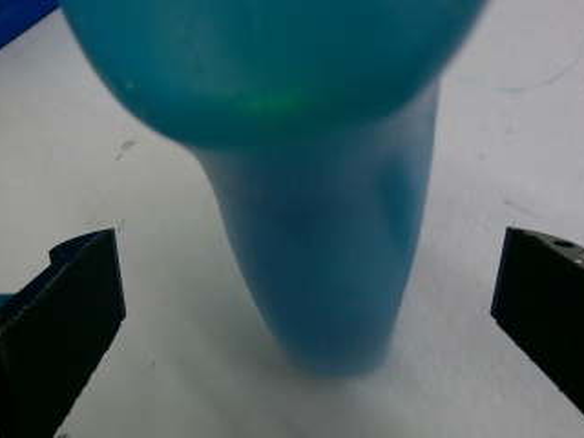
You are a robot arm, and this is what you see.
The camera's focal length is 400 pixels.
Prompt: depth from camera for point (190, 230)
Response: 20.2 centimeters

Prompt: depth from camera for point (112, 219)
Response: 21.3 centimeters

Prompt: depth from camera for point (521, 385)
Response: 14.9 centimeters

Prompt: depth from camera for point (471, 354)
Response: 15.6 centimeters

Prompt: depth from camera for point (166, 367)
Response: 16.9 centimeters

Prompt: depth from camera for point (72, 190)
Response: 22.8 centimeters

